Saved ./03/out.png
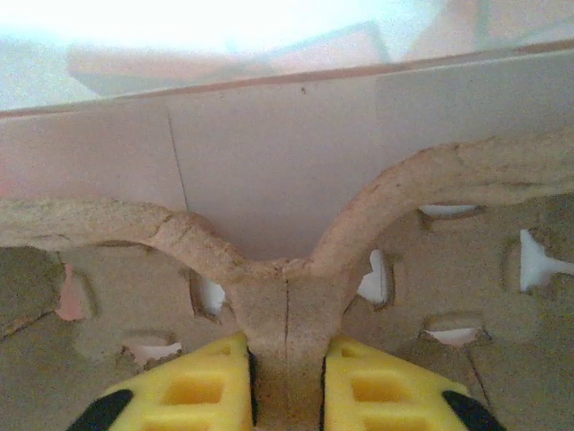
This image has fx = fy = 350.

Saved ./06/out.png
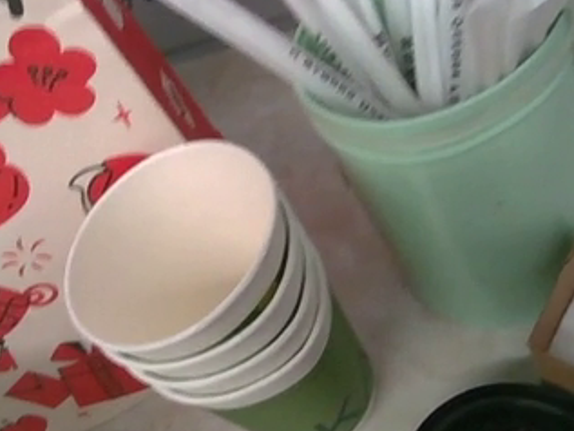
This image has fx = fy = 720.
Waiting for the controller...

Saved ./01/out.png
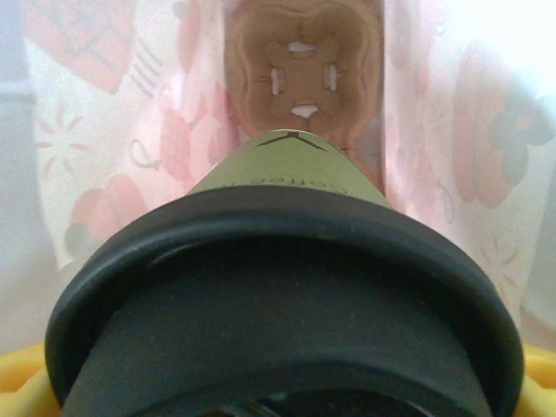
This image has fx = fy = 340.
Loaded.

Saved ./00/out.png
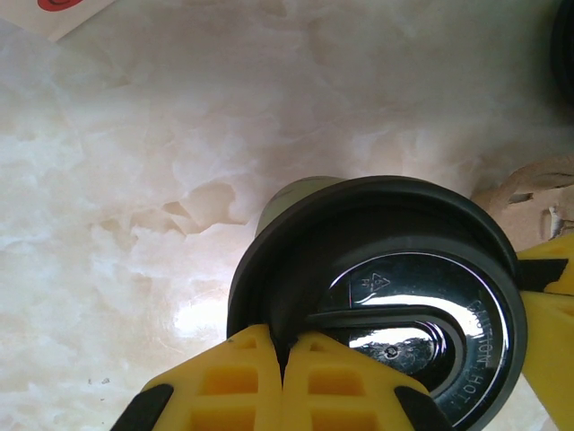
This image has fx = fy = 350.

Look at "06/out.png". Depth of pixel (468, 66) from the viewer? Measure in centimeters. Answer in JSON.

{"result_cm": 22.6}

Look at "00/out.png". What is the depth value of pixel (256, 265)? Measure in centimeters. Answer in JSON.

{"result_cm": 9.1}

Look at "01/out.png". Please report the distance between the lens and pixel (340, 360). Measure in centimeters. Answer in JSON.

{"result_cm": 4.6}

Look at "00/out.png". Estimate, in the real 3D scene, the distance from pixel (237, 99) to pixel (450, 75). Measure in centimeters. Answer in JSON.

{"result_cm": 11.6}

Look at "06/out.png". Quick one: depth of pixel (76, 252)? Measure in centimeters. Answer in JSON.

{"result_cm": 27.7}

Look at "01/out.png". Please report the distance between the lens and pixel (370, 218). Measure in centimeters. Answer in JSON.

{"result_cm": 5.6}

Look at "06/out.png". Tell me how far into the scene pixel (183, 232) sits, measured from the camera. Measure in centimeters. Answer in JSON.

{"result_cm": 30.5}

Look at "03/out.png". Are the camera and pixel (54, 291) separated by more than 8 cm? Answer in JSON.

{"result": true}

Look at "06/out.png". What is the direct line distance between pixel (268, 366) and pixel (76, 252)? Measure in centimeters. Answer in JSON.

{"result_cm": 8.7}

